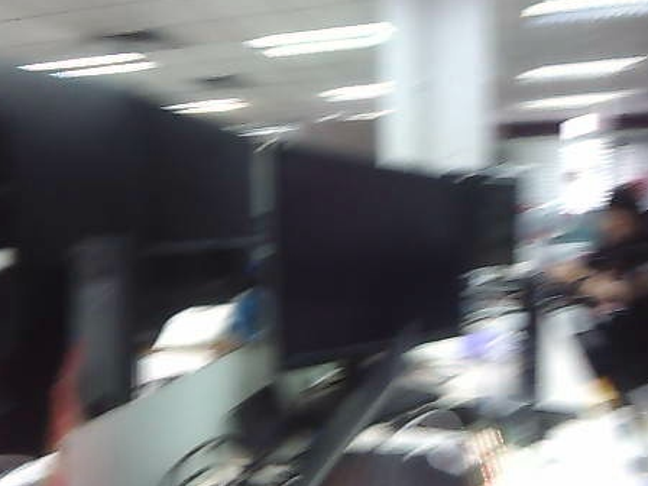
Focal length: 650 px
The nearer to the camera, of point (411, 258) and point (190, 365), is point (190, 365).
Between point (580, 294) and point (460, 158), the one that comes first in depth is point (580, 294).
The estimated depth of point (570, 162) from the camera is 5.69 m.
Point (404, 54) sits 3.55 m from the camera.
Seen from the camera, point (593, 446) lies at a depth of 1.04 m.
